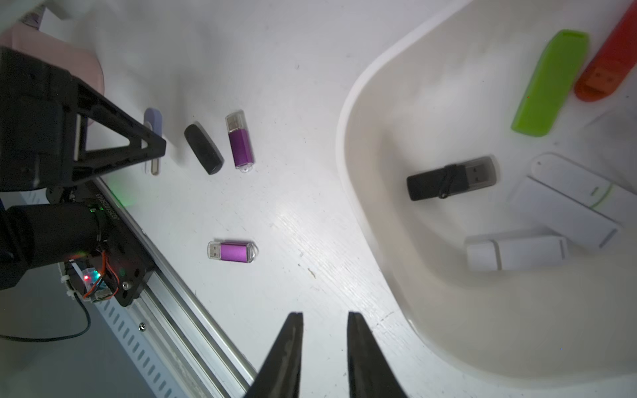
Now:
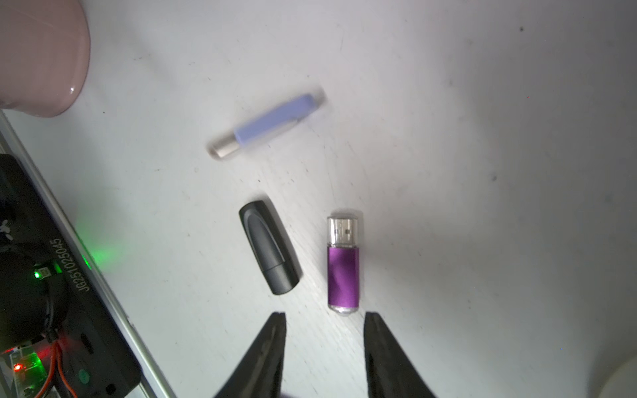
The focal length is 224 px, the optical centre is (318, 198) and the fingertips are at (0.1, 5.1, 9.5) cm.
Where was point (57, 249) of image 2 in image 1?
[99, 199]
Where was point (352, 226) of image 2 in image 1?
[237, 117]
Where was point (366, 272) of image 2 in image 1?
[251, 143]
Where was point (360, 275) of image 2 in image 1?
[249, 146]
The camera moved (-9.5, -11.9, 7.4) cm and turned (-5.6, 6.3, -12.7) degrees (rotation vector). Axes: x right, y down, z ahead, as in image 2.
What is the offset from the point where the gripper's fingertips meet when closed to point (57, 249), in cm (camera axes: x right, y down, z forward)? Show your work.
Match in image 1: (99, 199)
Lens distortion: small
Without the rotation = (99, 199) rotated by (5.6, -6.3, 12.7) degrees = (49, 118)
Disparity in y = 118 - 249 = -131 px
Pixels from centre = 118 - 198 = -80 px
Depth = (focal length * move down - pixels from centre * move ahead) / disparity = (224 * (-11.9) - (-80) * 7.4) / (-131) = (-2665.6 - (-592)) / (-131) = -2073.6 / (-131) = 15.8 cm
Right of the camera ~ -18.6 cm
Down from the camera ~ 3.5 cm
Offset = (right, down, depth) - fingertips = (-18.6, 3.5, 15.8) - (0.1, 5.1, 9.5) = (-18.7, -1.6, 6.3) cm
If I closed now, would that point be between the fingertips? no
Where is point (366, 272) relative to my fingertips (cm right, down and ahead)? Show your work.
Match in image 1: (251, 143)
Lens distortion: small
Without the rotation = (251, 143) rotated by (5.6, -6.3, 12.7) degrees = (238, 99)
Disparity in y = 99 - 272 = -173 px
Pixels from centre = 99 - 198 = -99 px
Depth = (focal length * move down - pixels from centre * move ahead) / disparity = (224 * (-11.9) - (-99) * 7.4) / (-173) = (-2665.6 - (-732.6)) / (-173) = -1933 / (-173) = 11.2 cm
Right of the camera ~ 2.4 cm
Down from the camera ~ 3.5 cm
Offset = (right, down, depth) - fingertips = (2.4, 3.5, 11.2) - (0.1, 5.1, 9.5) = (2.3, -1.6, 1.7) cm
If I closed now, would that point be between the fingertips? no
